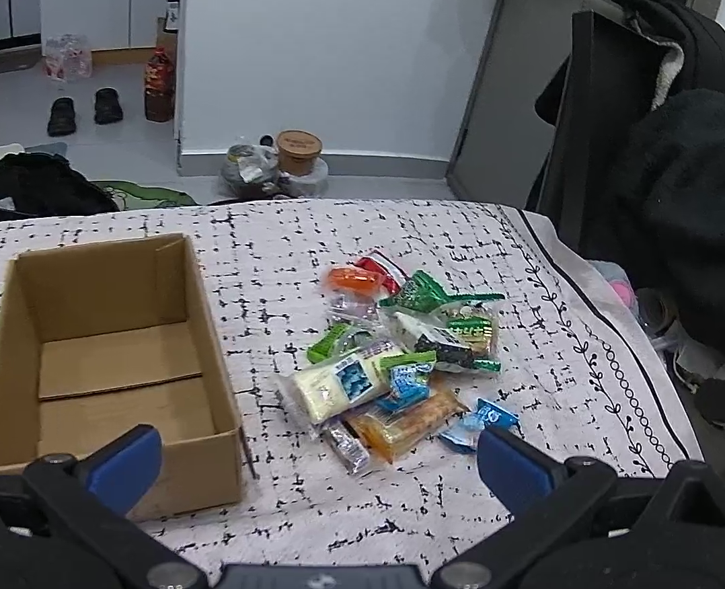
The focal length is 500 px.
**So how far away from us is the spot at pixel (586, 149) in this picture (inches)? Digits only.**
21.0

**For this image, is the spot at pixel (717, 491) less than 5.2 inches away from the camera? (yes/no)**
yes

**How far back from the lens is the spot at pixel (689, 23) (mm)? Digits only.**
528

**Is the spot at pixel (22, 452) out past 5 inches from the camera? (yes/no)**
yes

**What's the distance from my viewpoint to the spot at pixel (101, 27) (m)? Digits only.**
2.021

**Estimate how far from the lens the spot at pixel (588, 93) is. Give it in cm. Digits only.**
51.7

